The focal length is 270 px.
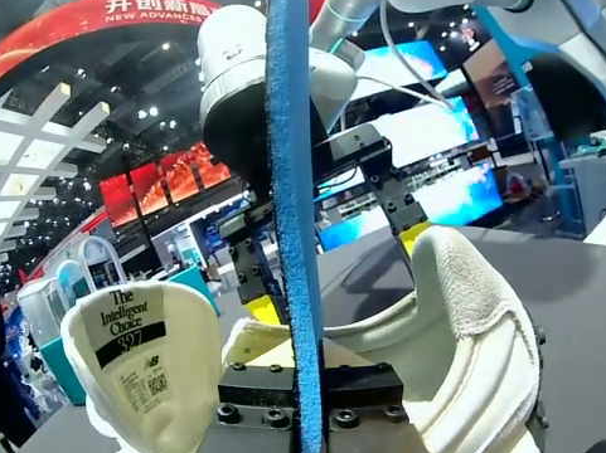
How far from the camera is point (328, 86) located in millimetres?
291

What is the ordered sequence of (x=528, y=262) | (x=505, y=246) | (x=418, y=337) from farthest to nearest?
(x=505, y=246) > (x=528, y=262) > (x=418, y=337)

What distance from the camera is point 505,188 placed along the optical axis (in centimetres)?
274.7

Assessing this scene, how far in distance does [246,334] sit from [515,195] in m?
3.69

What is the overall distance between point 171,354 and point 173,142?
648.9 cm

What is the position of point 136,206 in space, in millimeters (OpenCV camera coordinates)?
(-3890, -510, 5359)

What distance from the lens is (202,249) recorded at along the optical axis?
17.932ft

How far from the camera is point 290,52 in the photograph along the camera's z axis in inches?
2.58

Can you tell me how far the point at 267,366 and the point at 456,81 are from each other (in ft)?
17.05

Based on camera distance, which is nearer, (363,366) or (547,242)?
(363,366)

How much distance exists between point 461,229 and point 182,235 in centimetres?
580.6

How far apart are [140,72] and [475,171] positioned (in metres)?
5.39

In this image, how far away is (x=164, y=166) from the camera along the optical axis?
5.47 metres

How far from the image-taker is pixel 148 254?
523.4 cm

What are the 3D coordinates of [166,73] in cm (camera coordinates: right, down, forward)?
(-259.2, -289.3, 393.7)

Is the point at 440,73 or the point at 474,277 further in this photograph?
the point at 440,73

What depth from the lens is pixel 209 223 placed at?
5.52 meters

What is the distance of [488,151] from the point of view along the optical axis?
3.29 meters

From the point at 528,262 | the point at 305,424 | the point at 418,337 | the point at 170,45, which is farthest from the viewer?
the point at 170,45

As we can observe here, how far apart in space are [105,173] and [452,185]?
7.16m

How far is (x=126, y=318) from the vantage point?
0.10m

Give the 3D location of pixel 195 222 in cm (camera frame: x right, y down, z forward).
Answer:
(-233.4, -11.9, 549.4)

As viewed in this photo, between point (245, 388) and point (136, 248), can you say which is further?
point (136, 248)
